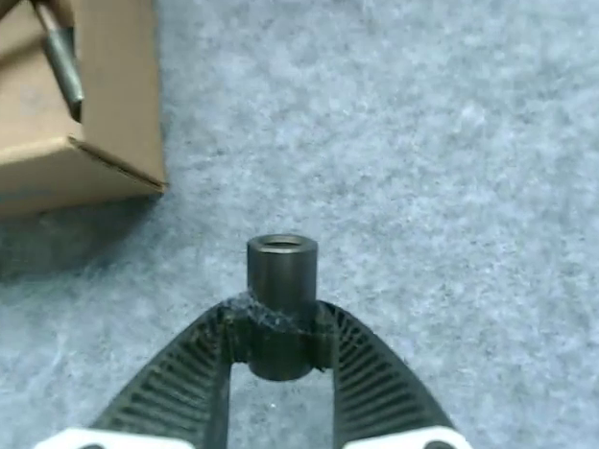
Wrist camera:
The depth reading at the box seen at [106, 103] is 14 cm.
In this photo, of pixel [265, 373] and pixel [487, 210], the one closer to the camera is pixel [265, 373].
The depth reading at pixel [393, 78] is 16 cm.
